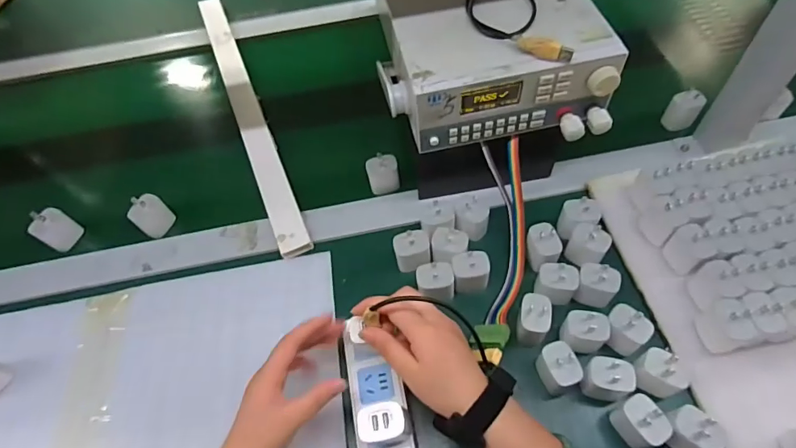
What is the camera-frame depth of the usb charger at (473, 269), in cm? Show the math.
Edges: (471, 250), (471, 293)
True size parallel to the image plane ≈ 4.9 cm
Size in the image = 293 - 250 = 43 px
Focal length ≈ 460 px
Distance from the camera = focal length × true size / size in the image = 460 × 4.9 / 43 = 52.4 cm
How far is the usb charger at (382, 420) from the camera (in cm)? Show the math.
Edges: (355, 423), (407, 423)
True size parallel to the image plane ≈ 4.7 cm
Size in the image = 407 - 355 = 52 px
Distance from the camera = focal length × true size / size in the image = 460 × 4.7 / 52 = 41.6 cm
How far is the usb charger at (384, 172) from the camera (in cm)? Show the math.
Edges: (381, 153), (381, 195)
True size parallel to the image plane ≈ 5.7 cm
Size in the image = 195 - 153 = 42 px
Distance from the camera = focal length × true size / size in the image = 460 × 5.7 / 42 = 62.4 cm
